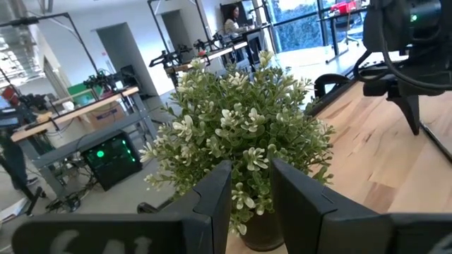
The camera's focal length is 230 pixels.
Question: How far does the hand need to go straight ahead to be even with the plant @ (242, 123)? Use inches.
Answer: About 3.0 inches, forward only.

